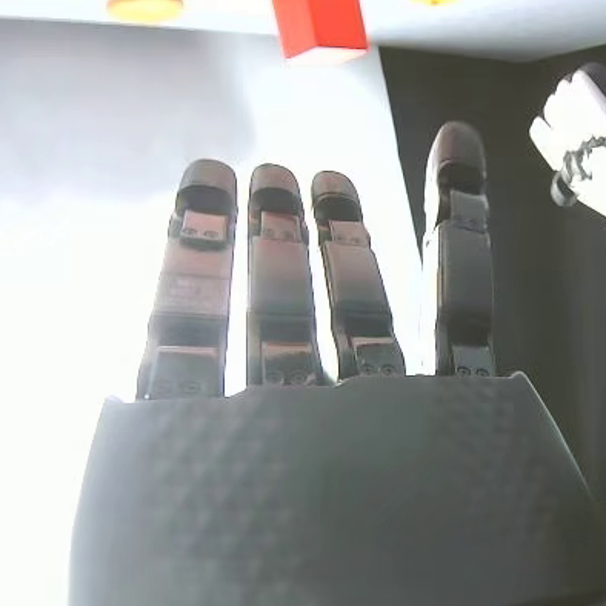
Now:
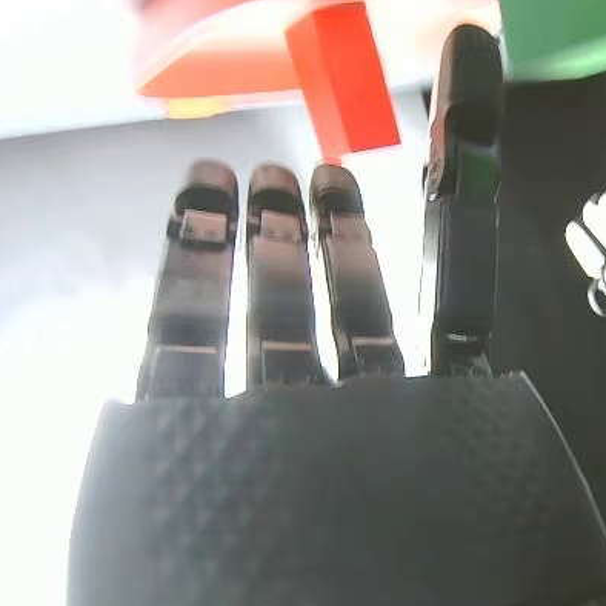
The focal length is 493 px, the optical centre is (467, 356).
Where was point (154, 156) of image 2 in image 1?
[91, 65]
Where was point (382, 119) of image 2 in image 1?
[351, 23]
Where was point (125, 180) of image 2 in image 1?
[55, 86]
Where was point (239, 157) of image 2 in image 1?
[184, 83]
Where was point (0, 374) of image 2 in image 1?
out of view
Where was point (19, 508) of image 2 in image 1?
out of view
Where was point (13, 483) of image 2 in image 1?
out of view
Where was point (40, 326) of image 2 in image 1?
out of view
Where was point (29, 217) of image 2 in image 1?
out of view
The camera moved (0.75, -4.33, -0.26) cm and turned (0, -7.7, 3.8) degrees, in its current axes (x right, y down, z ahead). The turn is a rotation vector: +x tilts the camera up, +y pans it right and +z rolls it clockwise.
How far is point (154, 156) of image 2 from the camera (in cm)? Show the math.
In image 1: (91, 65)
Lens distortion: too large to triangulate
Estimated depth ≈ 43.2 cm
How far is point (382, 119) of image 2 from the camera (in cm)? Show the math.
In image 1: (351, 23)
Lens distortion: too large to triangulate
Estimated depth ≈ 25.0 cm
